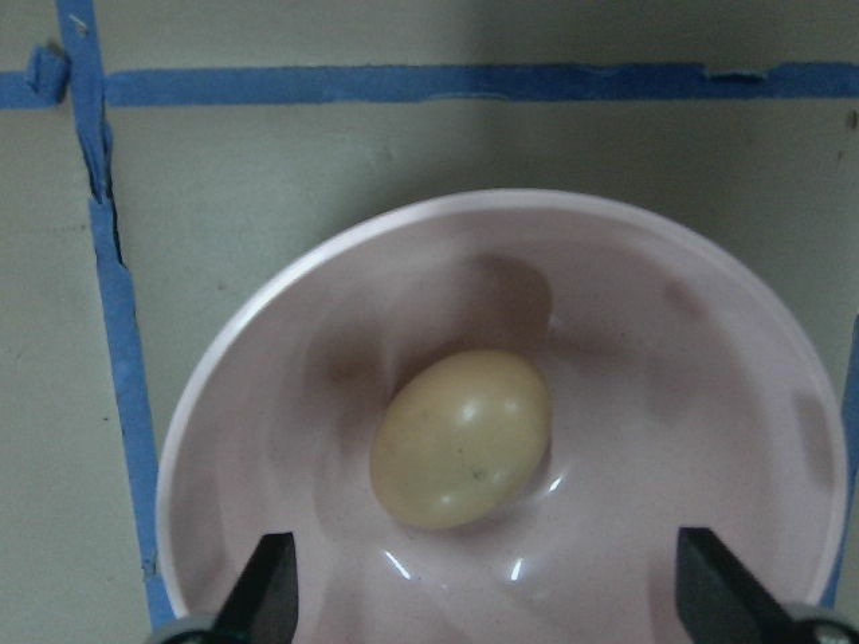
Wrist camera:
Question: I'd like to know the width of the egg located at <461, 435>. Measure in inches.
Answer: 2.2in

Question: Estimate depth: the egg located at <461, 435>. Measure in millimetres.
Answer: 165mm

